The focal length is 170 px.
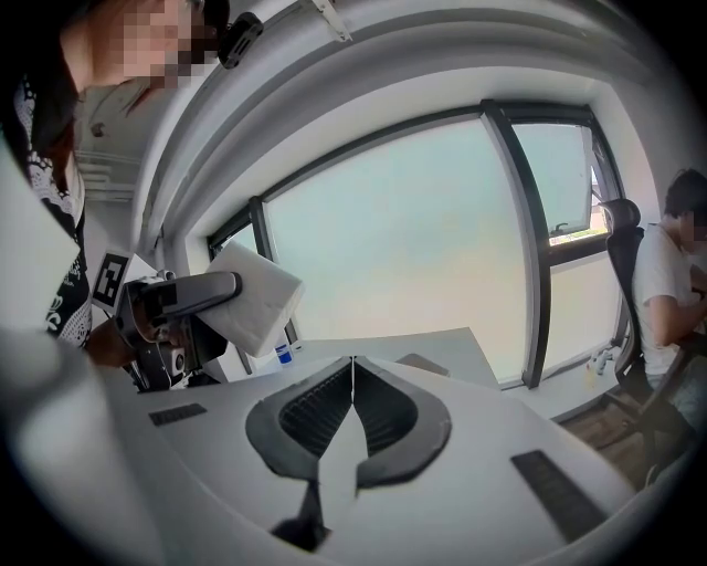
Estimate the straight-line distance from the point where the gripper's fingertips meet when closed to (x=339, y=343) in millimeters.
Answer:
609

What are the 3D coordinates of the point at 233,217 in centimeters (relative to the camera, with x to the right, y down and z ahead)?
(-109.7, -56.1, 126.6)

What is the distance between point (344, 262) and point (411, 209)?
506 millimetres

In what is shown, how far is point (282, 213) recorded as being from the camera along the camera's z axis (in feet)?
3.791

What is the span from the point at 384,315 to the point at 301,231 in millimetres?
800

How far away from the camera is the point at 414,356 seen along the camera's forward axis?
1.202 feet

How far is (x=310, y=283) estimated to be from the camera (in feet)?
3.787

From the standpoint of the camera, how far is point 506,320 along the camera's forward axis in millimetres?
748

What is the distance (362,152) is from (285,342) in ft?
3.620

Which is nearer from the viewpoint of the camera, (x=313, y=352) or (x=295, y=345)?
(x=313, y=352)

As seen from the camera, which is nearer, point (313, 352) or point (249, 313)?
point (249, 313)

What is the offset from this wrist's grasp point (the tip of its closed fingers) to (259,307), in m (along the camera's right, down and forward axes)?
(-0.083, -0.026, 0.037)

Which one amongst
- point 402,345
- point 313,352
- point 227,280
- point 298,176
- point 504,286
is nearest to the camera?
point 227,280

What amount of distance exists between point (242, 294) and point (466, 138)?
1.213 meters

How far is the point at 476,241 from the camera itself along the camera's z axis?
0.760 m

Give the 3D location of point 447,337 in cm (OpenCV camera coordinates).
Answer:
(31.0, 19.5, 50.1)

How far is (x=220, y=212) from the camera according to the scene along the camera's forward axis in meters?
1.110

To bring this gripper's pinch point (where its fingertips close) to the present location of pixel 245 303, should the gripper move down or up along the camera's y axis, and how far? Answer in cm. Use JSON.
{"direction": "up", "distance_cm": 3.0}

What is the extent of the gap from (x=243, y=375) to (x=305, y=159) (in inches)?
83.56

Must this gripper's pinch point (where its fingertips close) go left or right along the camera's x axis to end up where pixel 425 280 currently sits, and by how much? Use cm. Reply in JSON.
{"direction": "right", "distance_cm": 39.9}

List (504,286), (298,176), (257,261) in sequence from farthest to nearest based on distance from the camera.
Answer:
(298,176)
(504,286)
(257,261)

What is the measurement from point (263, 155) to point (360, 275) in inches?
35.01

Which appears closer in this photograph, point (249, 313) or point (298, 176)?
point (249, 313)

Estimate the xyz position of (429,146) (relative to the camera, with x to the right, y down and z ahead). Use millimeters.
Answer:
(418, -752, 755)

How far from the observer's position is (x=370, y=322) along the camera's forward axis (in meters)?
1.040

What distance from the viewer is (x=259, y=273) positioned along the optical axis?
0.493 ft

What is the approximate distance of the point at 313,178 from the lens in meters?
1.026
